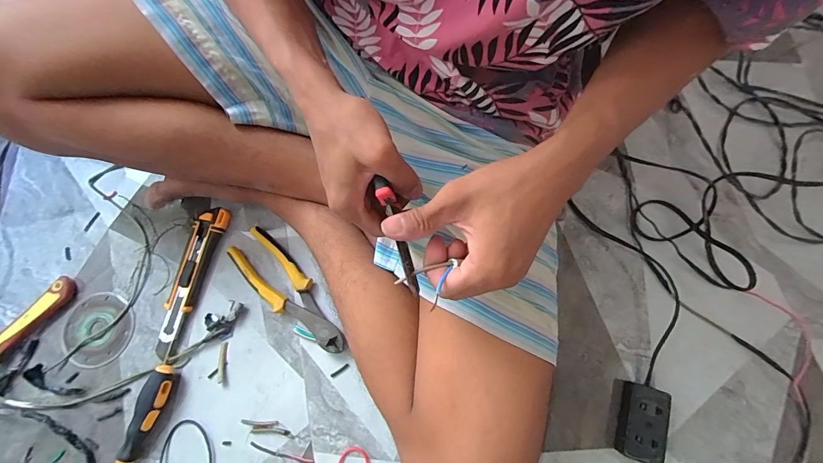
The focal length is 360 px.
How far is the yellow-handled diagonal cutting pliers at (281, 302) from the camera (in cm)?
45.6
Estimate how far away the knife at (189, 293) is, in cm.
46.7
